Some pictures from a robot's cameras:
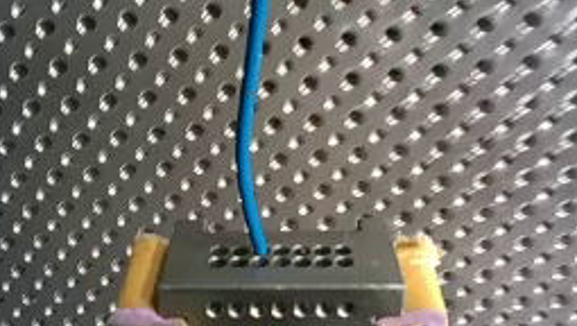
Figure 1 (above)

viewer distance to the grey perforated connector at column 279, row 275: 0.11 m
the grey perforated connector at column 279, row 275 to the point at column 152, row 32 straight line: 0.23 m
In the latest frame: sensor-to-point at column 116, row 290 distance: 0.39 m
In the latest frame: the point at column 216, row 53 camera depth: 0.32 m
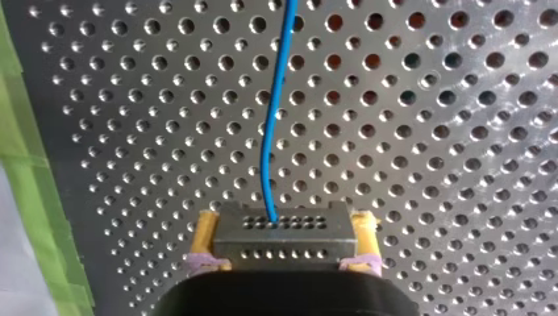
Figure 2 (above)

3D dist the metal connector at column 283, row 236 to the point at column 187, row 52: 0.15 m
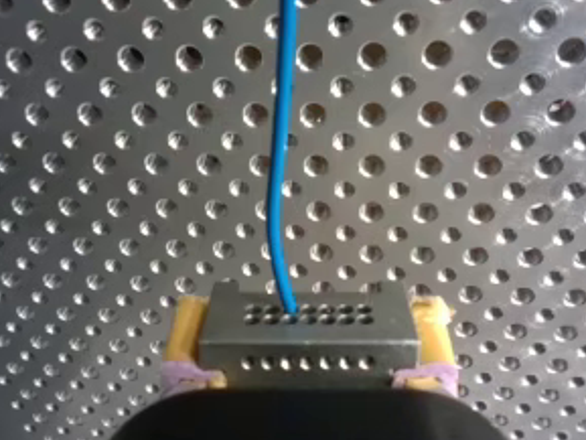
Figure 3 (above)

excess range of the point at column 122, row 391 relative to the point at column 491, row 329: 0.06 m
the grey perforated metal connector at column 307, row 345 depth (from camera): 0.11 m
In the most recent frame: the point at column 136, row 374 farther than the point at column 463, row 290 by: 0.06 m
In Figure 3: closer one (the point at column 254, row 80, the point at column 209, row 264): the point at column 254, row 80
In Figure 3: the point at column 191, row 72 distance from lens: 0.21 m
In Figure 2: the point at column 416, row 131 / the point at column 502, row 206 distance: 0.07 m
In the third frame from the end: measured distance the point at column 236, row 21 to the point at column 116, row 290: 0.18 m
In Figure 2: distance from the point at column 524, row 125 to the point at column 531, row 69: 0.03 m
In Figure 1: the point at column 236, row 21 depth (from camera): 0.31 m
